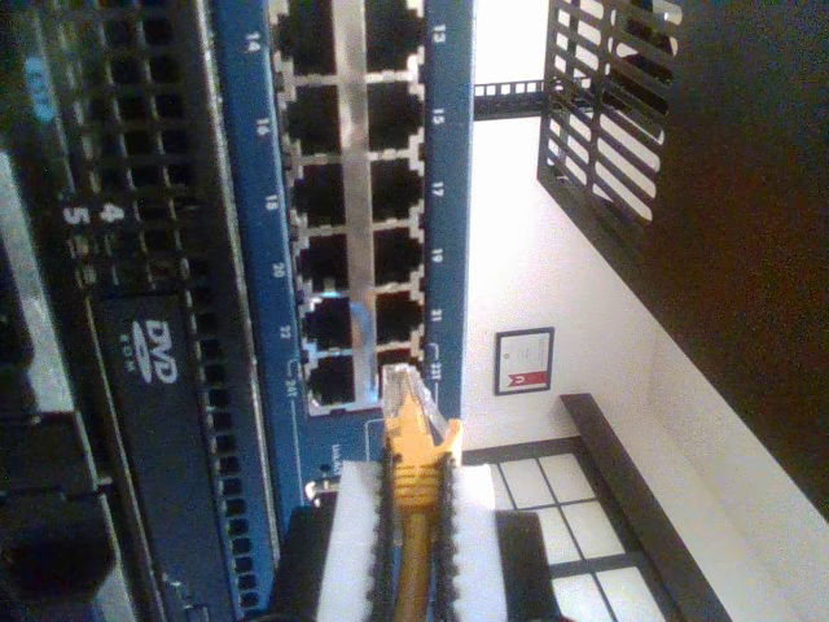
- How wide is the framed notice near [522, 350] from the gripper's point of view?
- 0.26 metres
